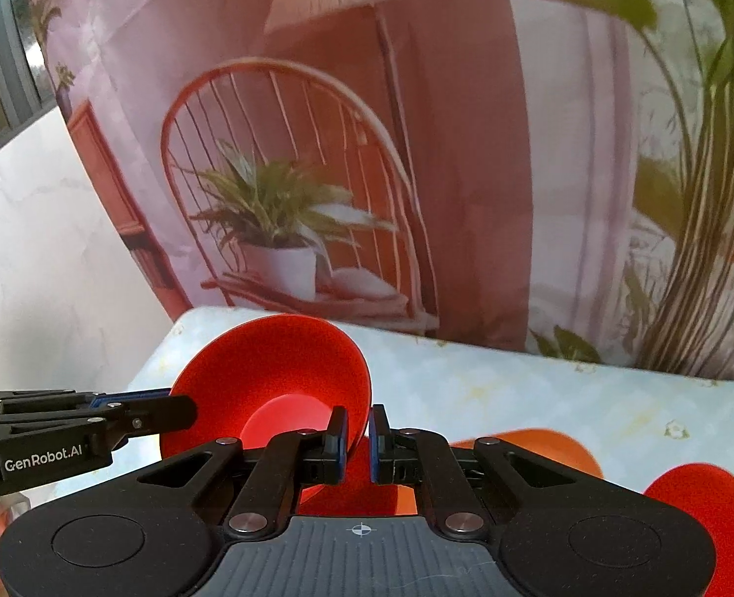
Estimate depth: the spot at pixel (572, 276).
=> Approximately 0.327 meters.
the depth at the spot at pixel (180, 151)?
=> Approximately 0.461 meters.
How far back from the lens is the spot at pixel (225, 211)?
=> Approximately 0.503 meters.
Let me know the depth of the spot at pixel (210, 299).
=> Approximately 0.708 meters.
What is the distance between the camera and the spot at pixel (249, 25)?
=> Approximately 0.289 meters.
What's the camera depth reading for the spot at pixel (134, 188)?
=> Approximately 0.575 meters.
